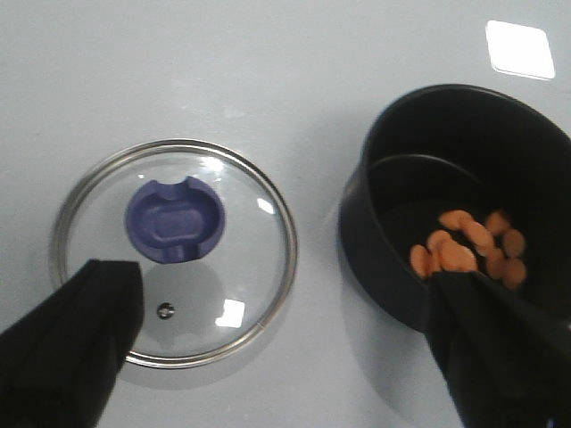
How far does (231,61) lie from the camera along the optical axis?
1.354 feet

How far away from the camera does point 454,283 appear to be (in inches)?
3.85

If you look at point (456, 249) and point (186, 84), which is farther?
point (186, 84)

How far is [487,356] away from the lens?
7.9 cm

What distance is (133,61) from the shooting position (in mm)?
396

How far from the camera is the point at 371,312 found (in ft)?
1.085

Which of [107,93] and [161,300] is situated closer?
[161,300]

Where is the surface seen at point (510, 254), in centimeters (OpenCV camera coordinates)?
(18.0, 4.8, 35.4)

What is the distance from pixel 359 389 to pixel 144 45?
34.2 cm

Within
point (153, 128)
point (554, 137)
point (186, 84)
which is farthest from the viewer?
point (186, 84)

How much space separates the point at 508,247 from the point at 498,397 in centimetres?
32.2

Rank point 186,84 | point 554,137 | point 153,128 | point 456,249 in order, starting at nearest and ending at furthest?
point 554,137 → point 456,249 → point 153,128 → point 186,84

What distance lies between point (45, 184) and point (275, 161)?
0.179 metres

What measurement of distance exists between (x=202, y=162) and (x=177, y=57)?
0.371ft

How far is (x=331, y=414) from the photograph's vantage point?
0.298m

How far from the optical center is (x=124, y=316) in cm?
9.4

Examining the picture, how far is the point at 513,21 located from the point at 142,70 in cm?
40.5

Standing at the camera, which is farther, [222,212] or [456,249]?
[456,249]

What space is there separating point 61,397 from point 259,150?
1.037ft

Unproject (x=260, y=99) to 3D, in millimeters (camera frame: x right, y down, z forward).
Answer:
(-23, -86, 399)

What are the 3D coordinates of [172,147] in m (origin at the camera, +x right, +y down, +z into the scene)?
(-0.093, -0.038, 0.360)

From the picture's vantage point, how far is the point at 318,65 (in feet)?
1.396

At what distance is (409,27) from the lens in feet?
1.529
